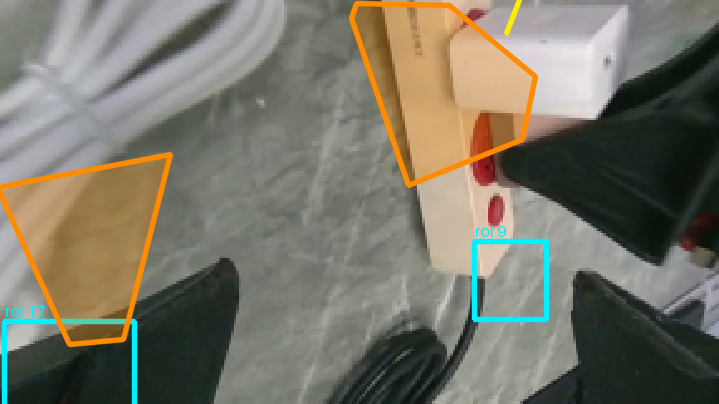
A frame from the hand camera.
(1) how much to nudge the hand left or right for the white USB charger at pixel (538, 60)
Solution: 1.8 inches to the right.
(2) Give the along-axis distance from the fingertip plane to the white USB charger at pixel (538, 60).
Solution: 3.7 inches.
